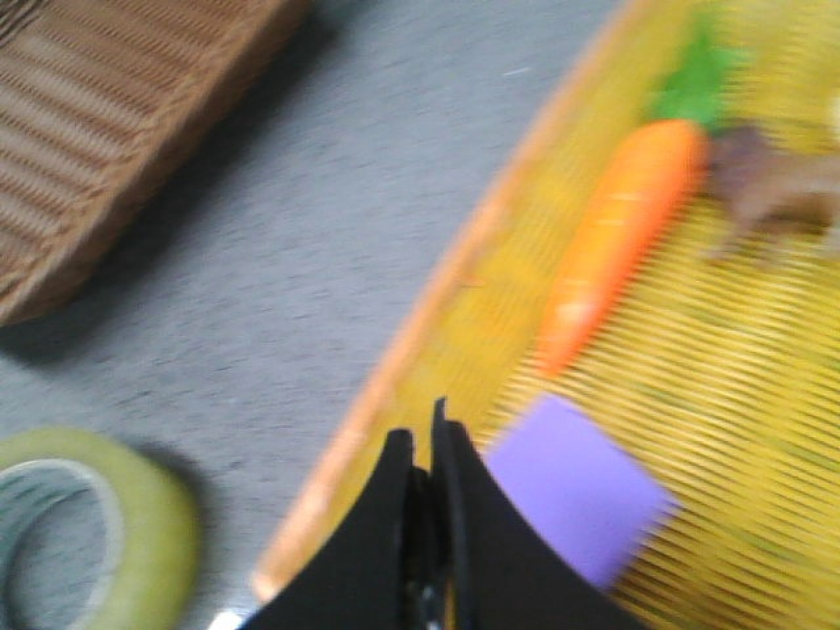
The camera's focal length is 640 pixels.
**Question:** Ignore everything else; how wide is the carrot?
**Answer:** 40mm

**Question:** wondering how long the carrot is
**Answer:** 174mm

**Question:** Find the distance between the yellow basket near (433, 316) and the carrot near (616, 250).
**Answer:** 103mm

